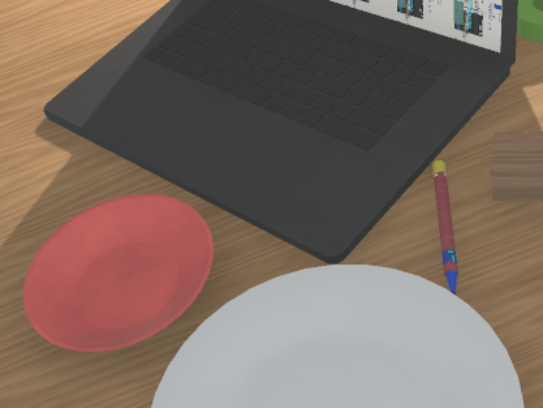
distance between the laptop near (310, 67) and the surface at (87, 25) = 27.3 cm
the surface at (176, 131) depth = 78.3 cm
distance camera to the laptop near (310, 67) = 79.8 cm
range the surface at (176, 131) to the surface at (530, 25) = 30.5 cm
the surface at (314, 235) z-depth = 66.9 cm
